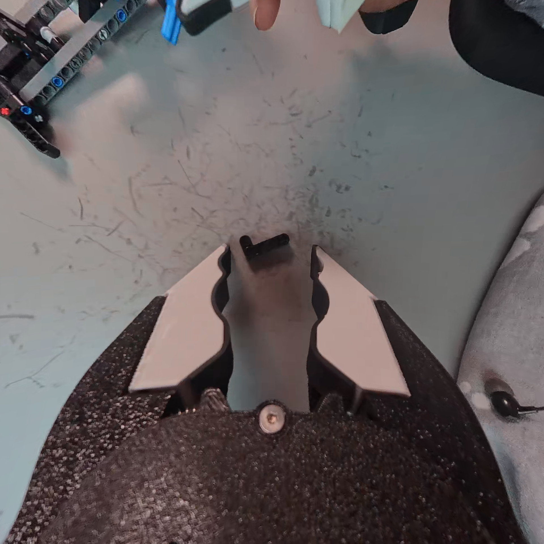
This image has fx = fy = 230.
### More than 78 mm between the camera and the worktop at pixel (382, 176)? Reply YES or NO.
YES

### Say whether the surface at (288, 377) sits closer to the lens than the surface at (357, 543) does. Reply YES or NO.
NO

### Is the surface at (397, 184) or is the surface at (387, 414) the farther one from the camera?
the surface at (397, 184)

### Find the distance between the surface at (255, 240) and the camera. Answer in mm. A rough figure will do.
156 mm

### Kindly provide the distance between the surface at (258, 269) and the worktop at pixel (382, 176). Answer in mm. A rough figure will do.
113 mm

